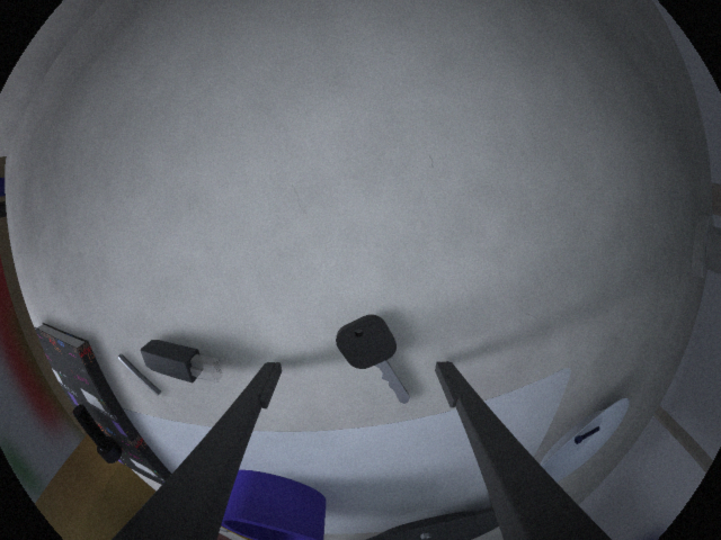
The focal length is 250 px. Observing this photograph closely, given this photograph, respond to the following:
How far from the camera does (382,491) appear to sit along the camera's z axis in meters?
0.15

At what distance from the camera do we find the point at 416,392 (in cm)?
12.0

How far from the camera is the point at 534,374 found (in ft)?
0.40

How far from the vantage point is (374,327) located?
0.343 ft

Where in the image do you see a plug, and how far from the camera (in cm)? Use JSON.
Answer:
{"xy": [180, 361], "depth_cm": 9.8}

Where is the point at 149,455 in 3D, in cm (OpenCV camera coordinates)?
(-22.7, 19.9, 14.5)

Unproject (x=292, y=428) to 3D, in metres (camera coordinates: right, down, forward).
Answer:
(-0.042, 0.097, 0.128)

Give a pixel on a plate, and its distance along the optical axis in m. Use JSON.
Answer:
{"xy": [573, 449], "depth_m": 0.162}

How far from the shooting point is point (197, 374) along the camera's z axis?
3.99 inches

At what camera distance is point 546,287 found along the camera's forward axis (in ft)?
0.35

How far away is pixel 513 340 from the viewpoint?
4.47 inches

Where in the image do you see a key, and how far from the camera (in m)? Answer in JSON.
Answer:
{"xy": [371, 349], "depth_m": 0.108}

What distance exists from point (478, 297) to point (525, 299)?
3.0 centimetres

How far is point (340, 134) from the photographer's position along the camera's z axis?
0.284 feet
